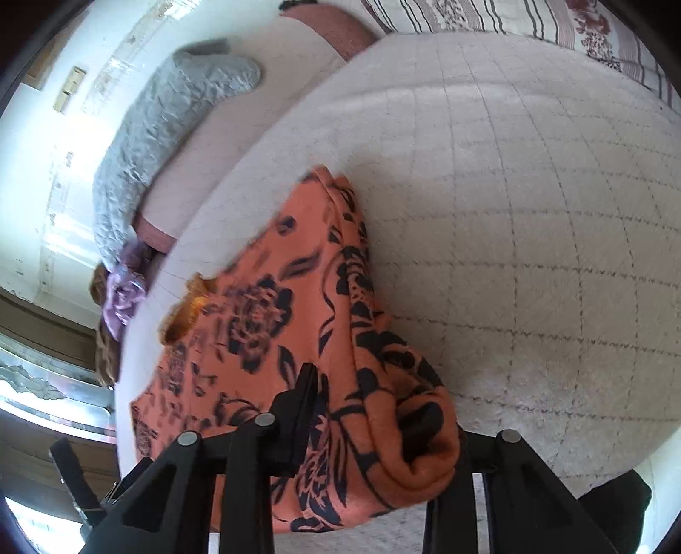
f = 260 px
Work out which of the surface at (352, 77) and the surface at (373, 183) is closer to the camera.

the surface at (373, 183)

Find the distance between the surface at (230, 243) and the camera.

12.4in

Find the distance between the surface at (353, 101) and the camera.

10.7in

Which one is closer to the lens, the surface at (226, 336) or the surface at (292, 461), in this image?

the surface at (292, 461)

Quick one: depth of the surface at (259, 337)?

6.6in

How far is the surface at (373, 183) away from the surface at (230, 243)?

8.3in

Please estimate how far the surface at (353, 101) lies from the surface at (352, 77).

4.9in

